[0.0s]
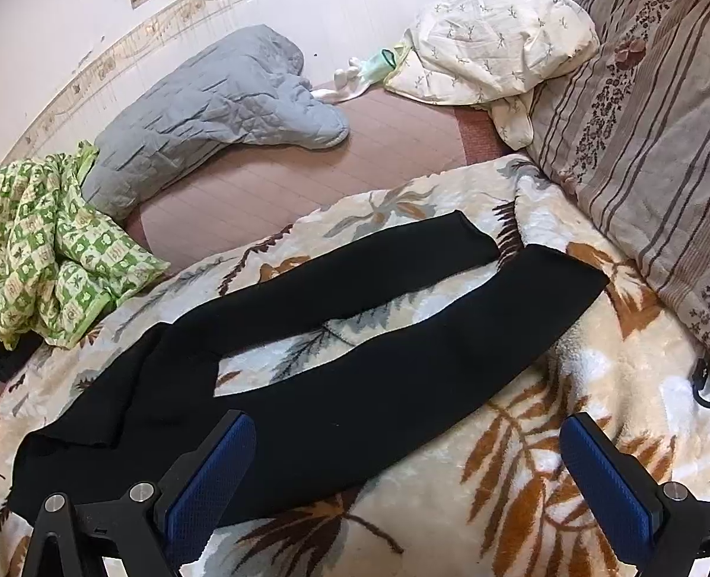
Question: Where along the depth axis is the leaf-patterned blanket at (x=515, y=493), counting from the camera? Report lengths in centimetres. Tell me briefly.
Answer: From the lens, the leaf-patterned blanket at (x=515, y=493) is about 14.7 centimeters away.

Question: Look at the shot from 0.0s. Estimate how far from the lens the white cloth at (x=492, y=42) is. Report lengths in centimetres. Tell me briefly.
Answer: In camera coordinates, the white cloth at (x=492, y=42) has a depth of 43.8 centimeters.

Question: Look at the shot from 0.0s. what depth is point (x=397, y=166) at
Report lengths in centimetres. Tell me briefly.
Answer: Point (x=397, y=166) sits 58.4 centimeters from the camera.

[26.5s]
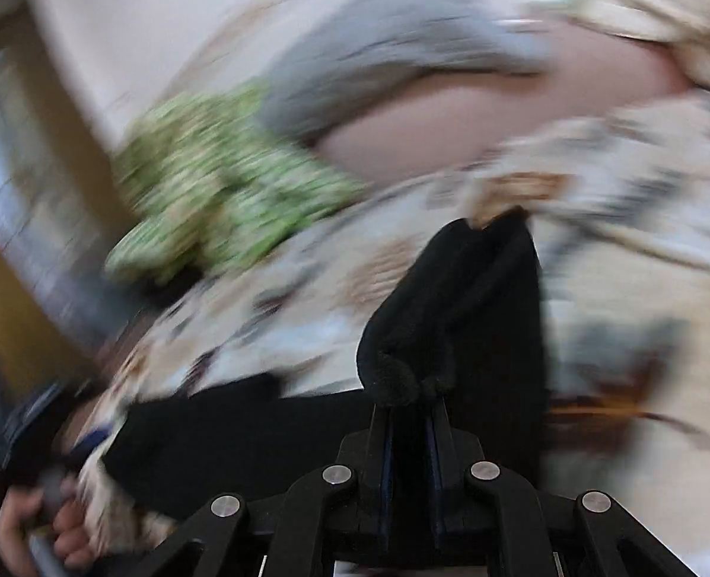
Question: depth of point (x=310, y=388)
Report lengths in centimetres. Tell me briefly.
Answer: Point (x=310, y=388) appears at a camera distance of 30.6 centimeters.

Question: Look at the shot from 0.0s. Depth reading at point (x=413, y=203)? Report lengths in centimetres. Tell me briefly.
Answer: Point (x=413, y=203) appears at a camera distance of 48.5 centimeters.

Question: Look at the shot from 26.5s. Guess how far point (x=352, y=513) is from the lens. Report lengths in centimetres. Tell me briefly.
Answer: The depth of point (x=352, y=513) is 6.8 centimeters.

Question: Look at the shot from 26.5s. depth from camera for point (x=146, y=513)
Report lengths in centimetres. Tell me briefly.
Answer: Relative to the camera, point (x=146, y=513) sits at a depth of 28.1 centimeters.

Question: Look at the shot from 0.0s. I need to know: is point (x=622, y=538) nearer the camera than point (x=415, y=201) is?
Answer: yes

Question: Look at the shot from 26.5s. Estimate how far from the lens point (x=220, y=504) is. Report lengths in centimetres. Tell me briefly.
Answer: The z-distance from the camera to point (x=220, y=504) is 6.6 centimeters.

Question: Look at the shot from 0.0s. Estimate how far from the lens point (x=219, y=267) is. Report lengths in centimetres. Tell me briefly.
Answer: The z-distance from the camera to point (x=219, y=267) is 56.3 centimeters.

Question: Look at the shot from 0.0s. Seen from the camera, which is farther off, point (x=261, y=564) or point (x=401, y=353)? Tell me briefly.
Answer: Of point (x=261, y=564) and point (x=401, y=353), the camera is farther from point (x=401, y=353).

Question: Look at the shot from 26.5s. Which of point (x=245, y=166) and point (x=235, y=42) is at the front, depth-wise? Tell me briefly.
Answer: Depth-wise, of point (x=245, y=166) and point (x=235, y=42), the nearer is point (x=245, y=166).

